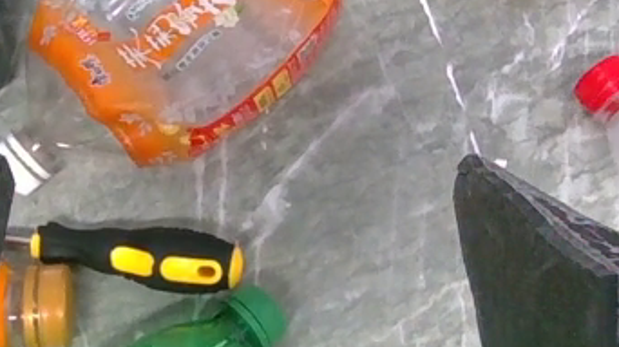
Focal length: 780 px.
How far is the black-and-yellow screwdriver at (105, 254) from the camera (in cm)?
37.9
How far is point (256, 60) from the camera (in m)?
0.388
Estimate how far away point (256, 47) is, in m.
0.390
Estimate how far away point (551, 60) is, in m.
0.439
